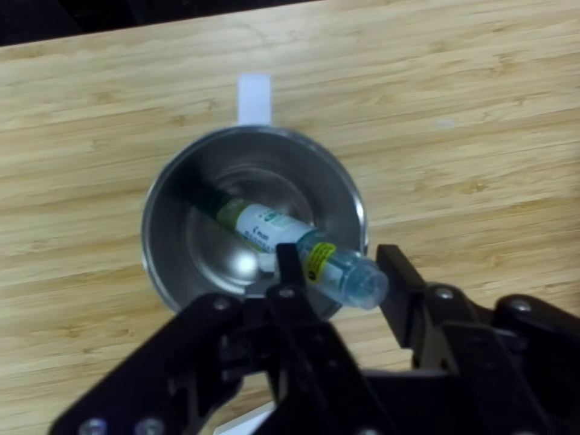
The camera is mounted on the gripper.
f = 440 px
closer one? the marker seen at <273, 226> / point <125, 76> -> Going with the marker seen at <273, 226>.
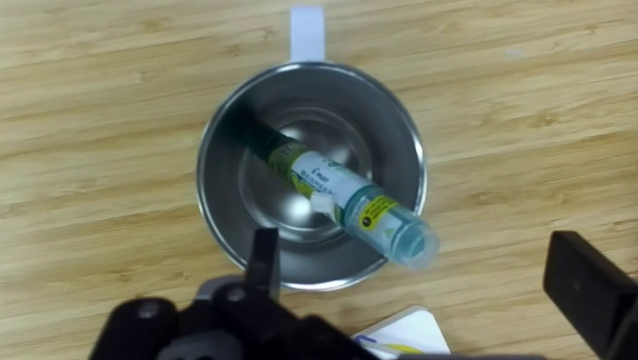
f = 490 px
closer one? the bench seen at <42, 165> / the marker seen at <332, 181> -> Going with the marker.
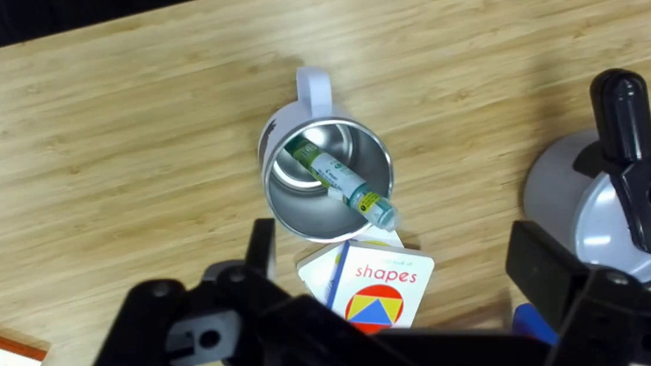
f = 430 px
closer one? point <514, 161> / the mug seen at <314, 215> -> Going with the mug seen at <314, 215>.
